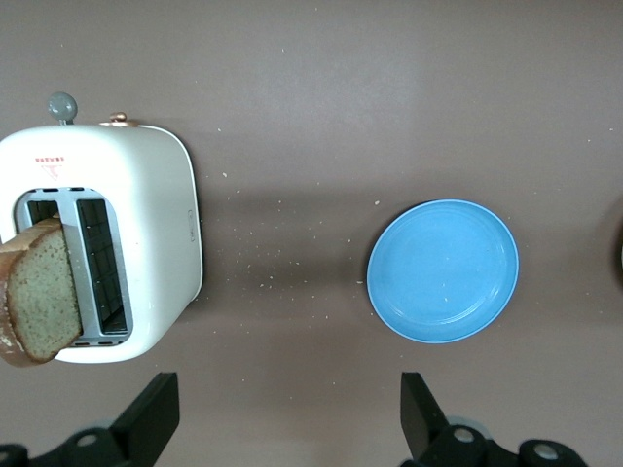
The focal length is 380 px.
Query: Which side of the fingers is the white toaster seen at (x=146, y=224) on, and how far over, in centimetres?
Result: left 13.9 cm
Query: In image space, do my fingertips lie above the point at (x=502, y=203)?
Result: no
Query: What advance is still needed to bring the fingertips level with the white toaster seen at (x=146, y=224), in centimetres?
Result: 17.5 cm
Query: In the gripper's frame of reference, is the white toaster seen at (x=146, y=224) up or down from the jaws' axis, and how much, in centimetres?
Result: up 5.9 cm
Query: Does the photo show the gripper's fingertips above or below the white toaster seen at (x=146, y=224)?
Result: below
